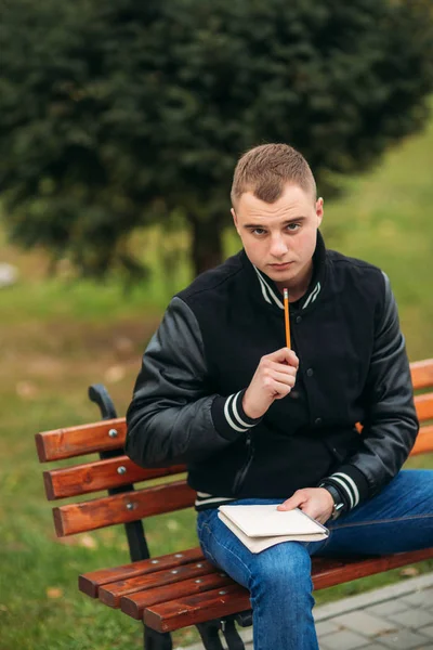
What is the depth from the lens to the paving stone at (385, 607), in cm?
454.7
